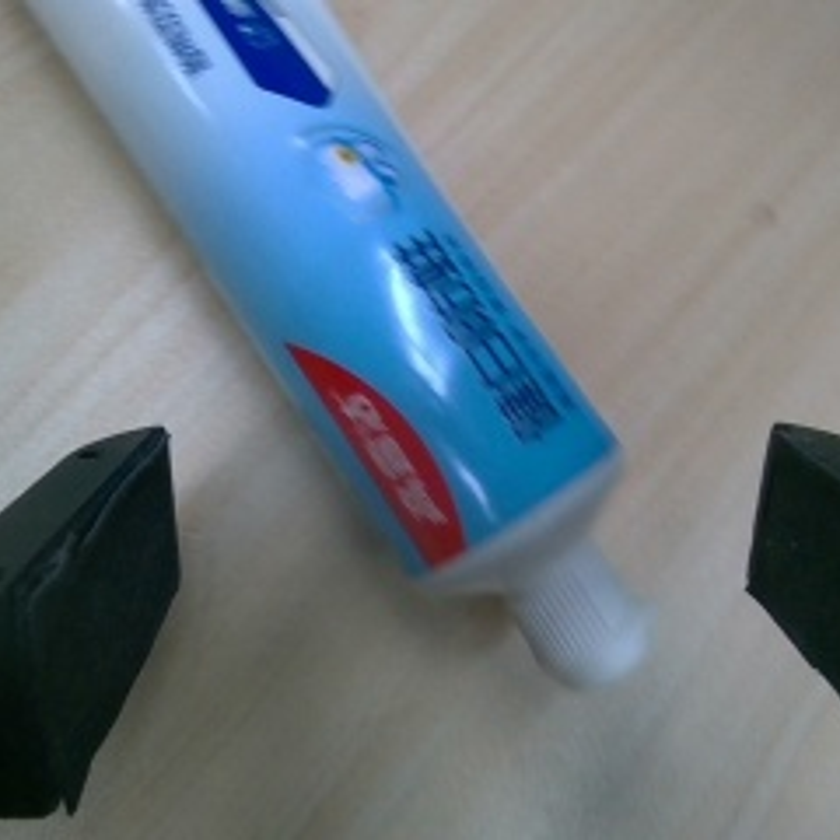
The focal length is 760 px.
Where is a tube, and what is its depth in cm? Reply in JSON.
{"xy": [467, 439], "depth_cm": 10.0}
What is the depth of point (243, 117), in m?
0.10
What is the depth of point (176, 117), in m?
0.11
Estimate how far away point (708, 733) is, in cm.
13.9
